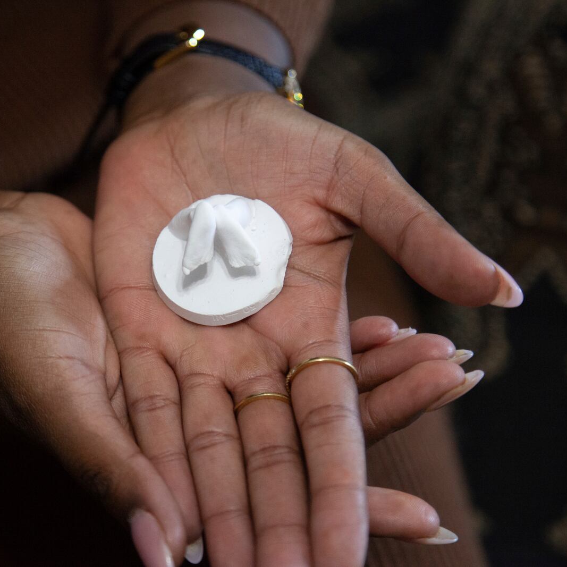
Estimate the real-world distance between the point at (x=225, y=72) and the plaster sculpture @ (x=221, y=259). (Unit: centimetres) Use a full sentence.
The distance separating the point at (x=225, y=72) and the plaster sculpture @ (x=221, y=259) is roughly 7.4 cm.
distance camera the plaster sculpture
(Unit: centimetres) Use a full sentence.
The z-distance from the camera to the plaster sculpture is 24.8 cm.
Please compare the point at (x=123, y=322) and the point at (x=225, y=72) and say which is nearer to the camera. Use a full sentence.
In this photo, of the point at (x=123, y=322) and the point at (x=225, y=72), the one closer to the camera is the point at (x=123, y=322).
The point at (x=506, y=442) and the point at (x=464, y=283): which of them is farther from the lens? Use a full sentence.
Between the point at (x=506, y=442) and the point at (x=464, y=283), the greater distance from the camera belongs to the point at (x=506, y=442).
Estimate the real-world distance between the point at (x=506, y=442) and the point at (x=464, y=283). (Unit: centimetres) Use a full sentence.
The real-world distance between the point at (x=506, y=442) and the point at (x=464, y=283) is approximately 18.1 cm.
